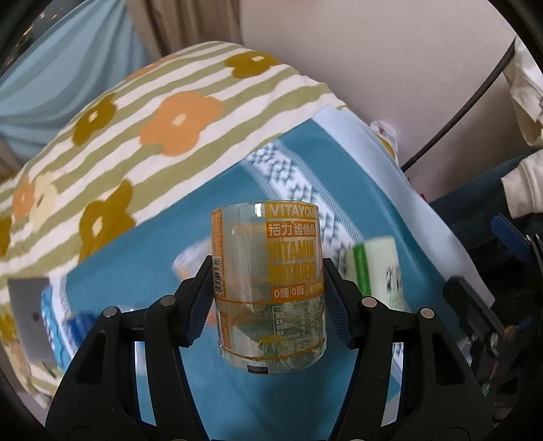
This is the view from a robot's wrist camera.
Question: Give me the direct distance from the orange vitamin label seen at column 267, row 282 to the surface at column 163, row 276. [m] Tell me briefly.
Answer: They're about 0.205 meters apart.

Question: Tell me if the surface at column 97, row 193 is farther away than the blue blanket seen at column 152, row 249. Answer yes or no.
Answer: yes

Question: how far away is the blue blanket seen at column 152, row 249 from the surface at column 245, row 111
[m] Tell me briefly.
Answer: Looks like 0.470 meters.

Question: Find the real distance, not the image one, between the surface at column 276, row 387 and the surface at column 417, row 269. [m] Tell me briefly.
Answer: The distance is about 0.234 meters.

